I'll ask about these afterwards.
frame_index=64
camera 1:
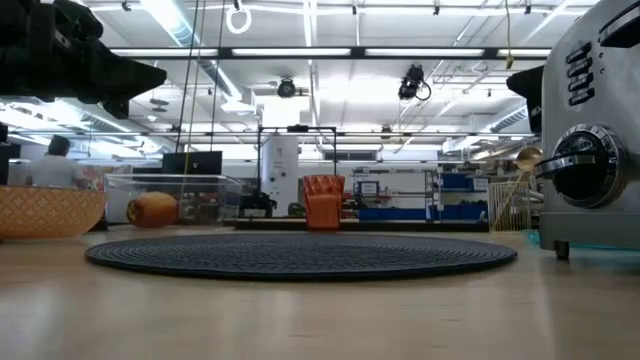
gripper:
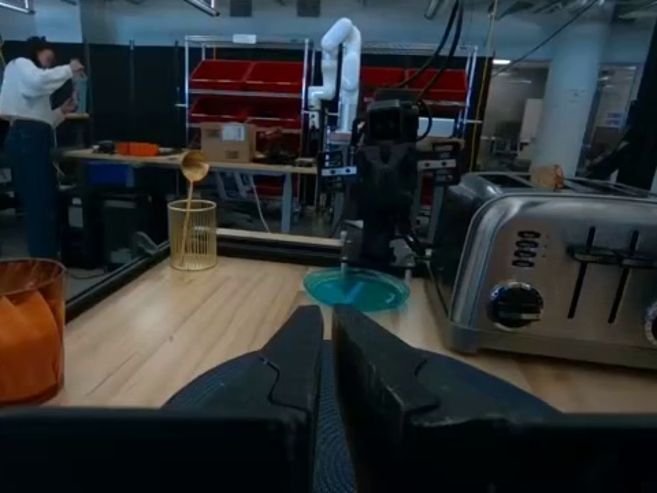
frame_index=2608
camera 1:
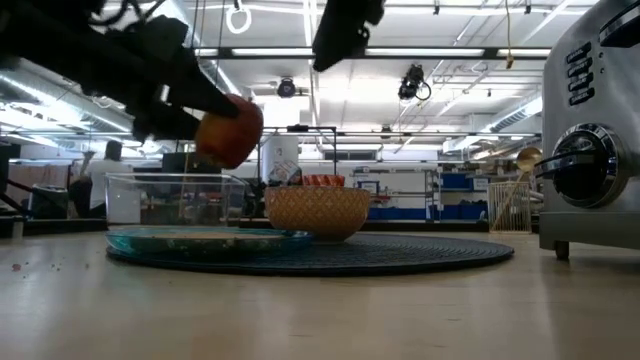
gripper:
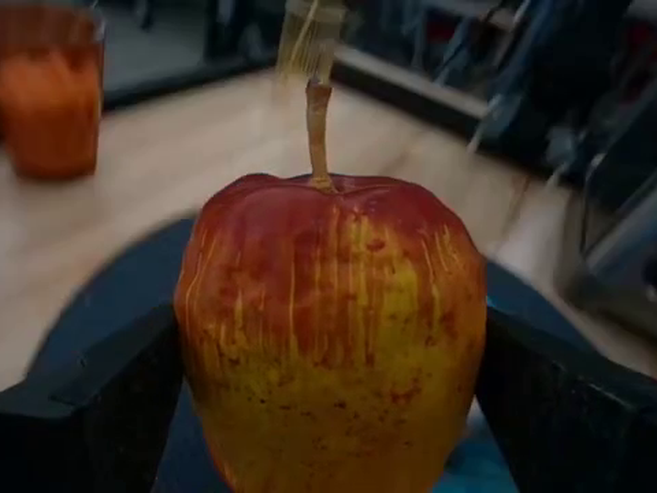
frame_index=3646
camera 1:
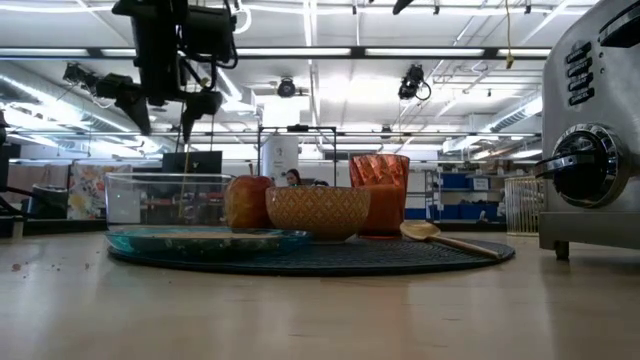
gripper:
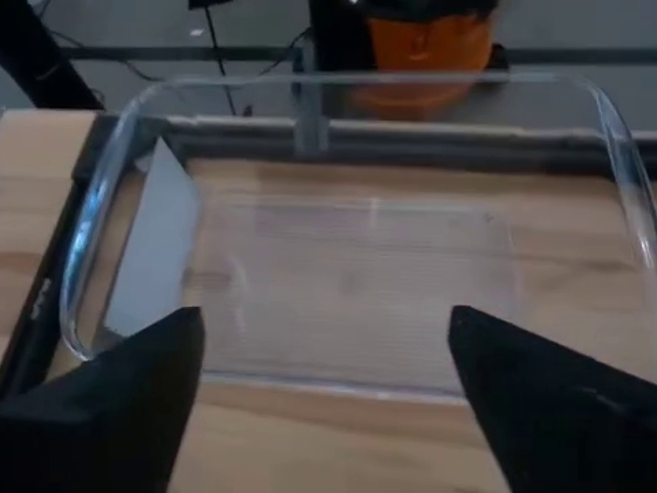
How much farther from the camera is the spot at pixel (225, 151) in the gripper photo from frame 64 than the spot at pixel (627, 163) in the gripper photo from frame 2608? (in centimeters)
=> 237.4 cm.
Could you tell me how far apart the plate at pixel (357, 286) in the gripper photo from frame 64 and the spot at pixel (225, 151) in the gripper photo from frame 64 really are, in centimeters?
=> About 234.1 cm.
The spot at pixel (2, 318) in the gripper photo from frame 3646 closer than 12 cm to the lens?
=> No.
